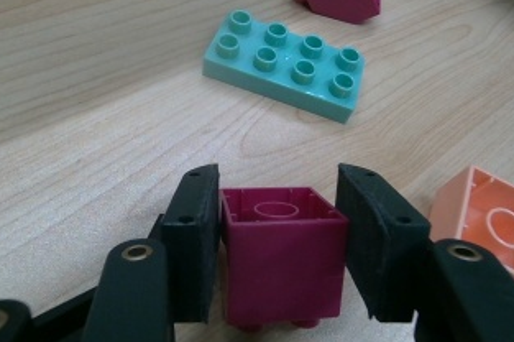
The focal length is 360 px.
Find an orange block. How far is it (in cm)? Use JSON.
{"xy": [506, 224], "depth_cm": 11.1}
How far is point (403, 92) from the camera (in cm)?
16.1
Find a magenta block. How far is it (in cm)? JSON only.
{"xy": [281, 252], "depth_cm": 8.1}
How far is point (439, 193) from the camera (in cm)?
12.8
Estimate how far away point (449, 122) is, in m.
0.16
